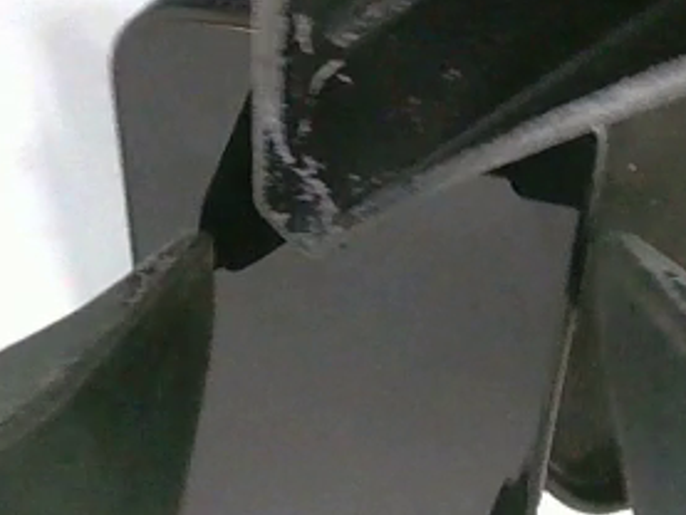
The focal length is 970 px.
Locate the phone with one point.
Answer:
(362, 493)

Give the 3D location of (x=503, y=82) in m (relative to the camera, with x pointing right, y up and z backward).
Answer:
(0.018, 0.020, -0.107)

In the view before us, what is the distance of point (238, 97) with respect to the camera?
5.75 inches

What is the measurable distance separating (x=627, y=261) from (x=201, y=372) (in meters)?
0.062

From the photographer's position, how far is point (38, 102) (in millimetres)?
186

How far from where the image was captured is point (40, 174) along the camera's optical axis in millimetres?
191

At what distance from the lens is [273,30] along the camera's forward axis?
0.113 m

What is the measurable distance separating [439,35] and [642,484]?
0.207 feet

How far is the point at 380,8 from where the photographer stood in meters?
0.107

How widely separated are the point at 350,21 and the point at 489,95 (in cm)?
1.8

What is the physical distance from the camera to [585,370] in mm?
204

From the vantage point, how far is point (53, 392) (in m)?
0.090

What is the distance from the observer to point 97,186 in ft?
0.631

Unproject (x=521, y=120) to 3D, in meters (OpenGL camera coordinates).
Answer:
(0.020, 0.016, -0.107)

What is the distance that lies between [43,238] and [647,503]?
0.127 metres
